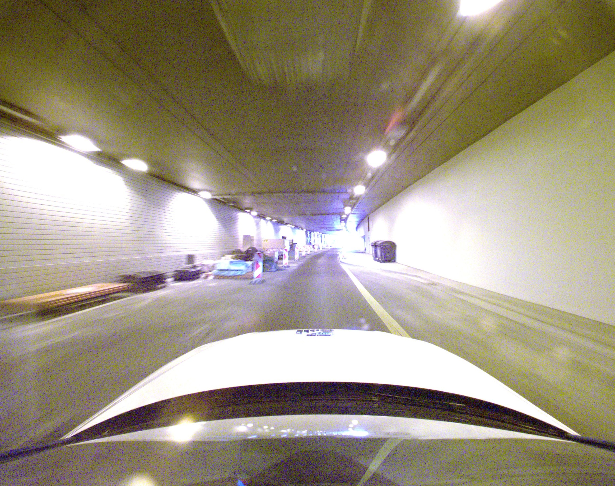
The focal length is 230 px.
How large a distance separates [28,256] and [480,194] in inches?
471

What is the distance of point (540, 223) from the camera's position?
4932 millimetres

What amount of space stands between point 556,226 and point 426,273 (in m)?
5.64

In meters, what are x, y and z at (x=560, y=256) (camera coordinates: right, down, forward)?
(4.92, 0.28, 4.56)

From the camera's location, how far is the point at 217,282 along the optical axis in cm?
915

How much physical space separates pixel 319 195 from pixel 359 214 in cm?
1118

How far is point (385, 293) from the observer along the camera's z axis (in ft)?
22.7

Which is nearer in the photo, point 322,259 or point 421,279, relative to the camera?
point 421,279

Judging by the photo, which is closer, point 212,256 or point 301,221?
point 212,256

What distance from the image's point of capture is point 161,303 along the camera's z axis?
5978mm

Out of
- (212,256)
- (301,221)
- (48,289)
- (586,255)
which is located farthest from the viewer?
(301,221)

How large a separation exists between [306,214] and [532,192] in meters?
19.7

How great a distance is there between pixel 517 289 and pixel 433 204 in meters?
4.87

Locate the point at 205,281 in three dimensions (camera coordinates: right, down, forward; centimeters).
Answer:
(-439, 161, 952)

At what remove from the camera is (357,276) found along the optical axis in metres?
10.2

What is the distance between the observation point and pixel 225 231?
16336mm

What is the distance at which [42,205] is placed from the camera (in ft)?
19.1

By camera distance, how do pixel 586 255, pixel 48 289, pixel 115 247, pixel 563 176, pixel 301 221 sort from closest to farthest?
pixel 586 255
pixel 563 176
pixel 48 289
pixel 115 247
pixel 301 221

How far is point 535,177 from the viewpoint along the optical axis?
502 centimetres

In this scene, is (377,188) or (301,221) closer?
(377,188)

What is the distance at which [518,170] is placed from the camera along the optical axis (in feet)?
17.7

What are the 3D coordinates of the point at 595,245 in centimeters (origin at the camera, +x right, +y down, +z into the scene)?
(487, 6, 395)

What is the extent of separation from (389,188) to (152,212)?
11.4 metres
